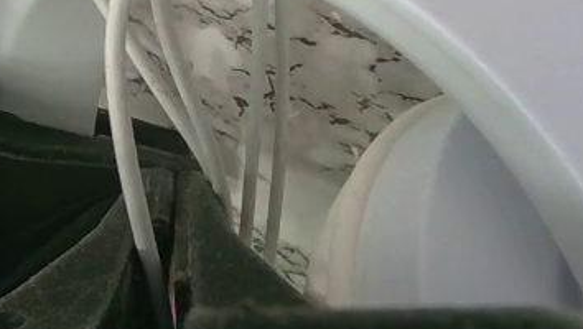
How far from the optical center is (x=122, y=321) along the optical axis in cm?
8.0

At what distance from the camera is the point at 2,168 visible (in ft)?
0.475

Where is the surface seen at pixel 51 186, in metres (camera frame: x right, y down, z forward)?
(-0.053, 0.005, 0.155)

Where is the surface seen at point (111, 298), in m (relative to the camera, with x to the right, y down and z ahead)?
(-0.021, 0.015, 0.081)

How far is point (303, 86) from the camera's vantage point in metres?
0.190

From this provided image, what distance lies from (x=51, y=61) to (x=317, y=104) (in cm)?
7.1

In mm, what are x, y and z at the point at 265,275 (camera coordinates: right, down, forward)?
(-3, 14, 91)

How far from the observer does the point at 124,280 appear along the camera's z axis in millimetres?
88

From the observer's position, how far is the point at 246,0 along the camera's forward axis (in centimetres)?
19.2

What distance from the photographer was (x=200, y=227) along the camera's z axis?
0.355ft

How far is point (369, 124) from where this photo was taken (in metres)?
0.183

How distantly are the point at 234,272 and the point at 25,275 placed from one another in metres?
0.087

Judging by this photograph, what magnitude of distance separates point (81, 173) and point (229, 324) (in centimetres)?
13.0

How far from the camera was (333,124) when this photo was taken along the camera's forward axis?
0.622ft

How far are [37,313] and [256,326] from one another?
49 mm

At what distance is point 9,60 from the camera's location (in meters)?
0.148
